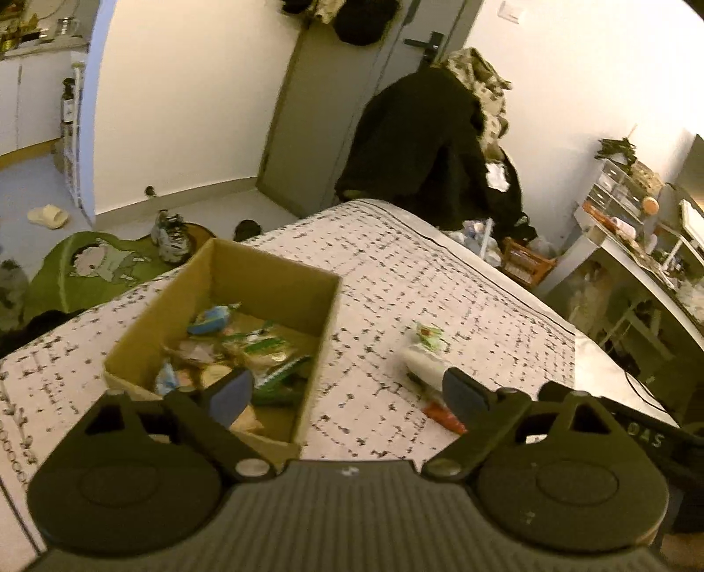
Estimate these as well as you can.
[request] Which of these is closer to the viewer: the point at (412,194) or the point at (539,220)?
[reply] The point at (412,194) is closer.
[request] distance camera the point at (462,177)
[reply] Depth: 75.4 centimetres.
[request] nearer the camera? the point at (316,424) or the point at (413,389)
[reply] Closer: the point at (316,424)
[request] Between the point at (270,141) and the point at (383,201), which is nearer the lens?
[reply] It's the point at (383,201).
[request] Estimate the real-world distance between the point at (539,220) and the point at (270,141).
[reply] The distance is about 136.7 centimetres.
